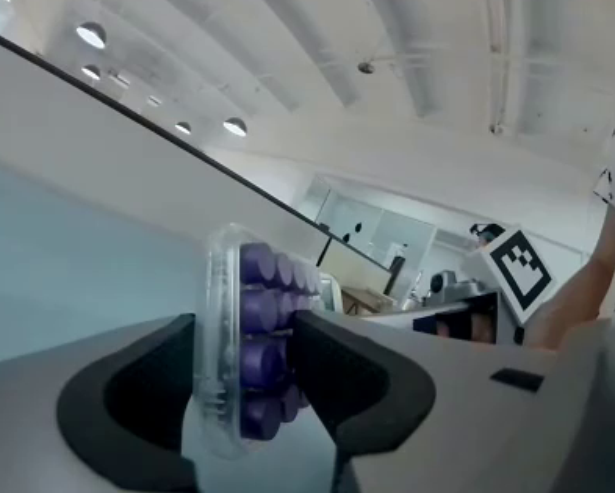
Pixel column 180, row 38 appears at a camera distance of 2.95 meters.
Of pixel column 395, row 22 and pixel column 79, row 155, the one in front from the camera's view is pixel column 79, row 155.
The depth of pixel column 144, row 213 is 0.53 meters.
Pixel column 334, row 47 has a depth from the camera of 2.85 meters.
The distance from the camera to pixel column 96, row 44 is 1.63 meters.
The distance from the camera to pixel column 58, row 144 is 0.30 meters.
